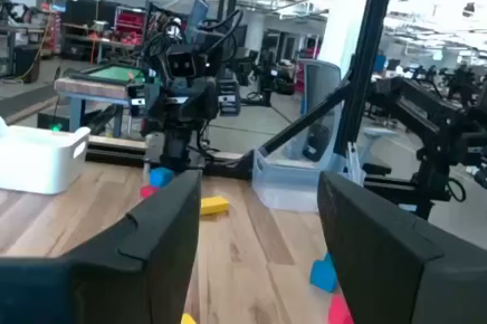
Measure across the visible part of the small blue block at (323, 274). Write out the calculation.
True span: about 3.5 cm
Endpoints: (323, 260), (323, 289)
Span in pixels = 289 - 260 = 29 px
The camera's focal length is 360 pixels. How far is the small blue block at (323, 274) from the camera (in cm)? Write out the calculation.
Depth = focal length * true span / span in pixels = 360 * 3.5 / 29 = 43.4 cm
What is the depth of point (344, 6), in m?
3.675
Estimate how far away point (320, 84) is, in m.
2.146
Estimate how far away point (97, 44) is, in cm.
466.3
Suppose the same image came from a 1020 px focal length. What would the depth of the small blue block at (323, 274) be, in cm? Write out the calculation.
Depth = focal length * true span / span in pixels = 1020 * 3.5 / 29 = 123.1 cm
